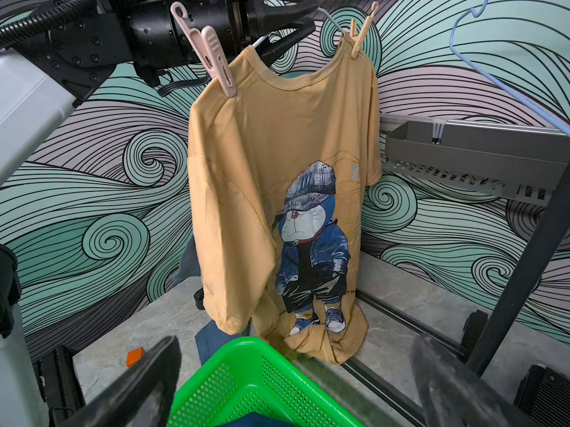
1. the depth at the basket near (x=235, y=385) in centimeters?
approx. 47.9 cm
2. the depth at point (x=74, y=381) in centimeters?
approx. 54.8 cm
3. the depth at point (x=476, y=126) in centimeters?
approx. 42.9 cm
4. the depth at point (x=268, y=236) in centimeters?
approx. 28.8 cm
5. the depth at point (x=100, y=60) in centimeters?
approx. 21.4 cm
